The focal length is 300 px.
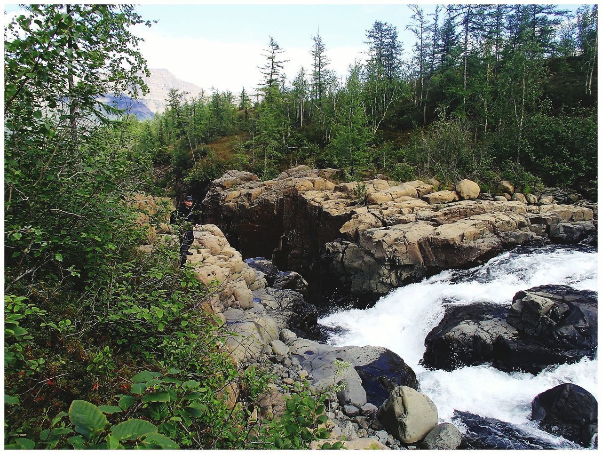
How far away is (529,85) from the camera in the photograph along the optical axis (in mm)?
21594

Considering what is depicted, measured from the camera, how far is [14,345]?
217cm

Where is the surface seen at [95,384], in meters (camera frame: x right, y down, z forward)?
(-2.23, 1.72, 3.22)

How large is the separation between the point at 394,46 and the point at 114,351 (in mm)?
46206

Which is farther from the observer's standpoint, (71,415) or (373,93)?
(373,93)

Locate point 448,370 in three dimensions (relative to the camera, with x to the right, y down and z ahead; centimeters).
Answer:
(418, 404, 836)

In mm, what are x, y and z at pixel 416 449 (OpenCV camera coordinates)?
(2116, 4078, 5426)

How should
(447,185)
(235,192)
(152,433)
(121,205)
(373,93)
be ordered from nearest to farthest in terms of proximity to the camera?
(152,433), (121,205), (447,185), (235,192), (373,93)

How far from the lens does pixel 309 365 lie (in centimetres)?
773

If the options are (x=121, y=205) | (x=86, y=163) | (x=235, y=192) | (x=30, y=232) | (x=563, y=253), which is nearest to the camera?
(x=30, y=232)

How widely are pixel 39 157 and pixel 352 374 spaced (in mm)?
7200

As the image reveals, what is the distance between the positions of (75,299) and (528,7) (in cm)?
4715

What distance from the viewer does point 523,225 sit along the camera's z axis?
13.9 metres

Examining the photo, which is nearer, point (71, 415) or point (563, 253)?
point (71, 415)

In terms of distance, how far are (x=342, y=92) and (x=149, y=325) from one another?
36.5m

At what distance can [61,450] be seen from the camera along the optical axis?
1.77 meters

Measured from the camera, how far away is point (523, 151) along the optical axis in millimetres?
20750

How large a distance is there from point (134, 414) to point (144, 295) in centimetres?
138

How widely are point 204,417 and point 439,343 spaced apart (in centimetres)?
801

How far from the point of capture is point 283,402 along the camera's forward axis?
602cm

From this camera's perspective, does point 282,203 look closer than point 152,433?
No

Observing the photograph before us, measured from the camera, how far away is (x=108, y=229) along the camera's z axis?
12.5 feet

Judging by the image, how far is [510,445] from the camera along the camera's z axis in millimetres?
5863
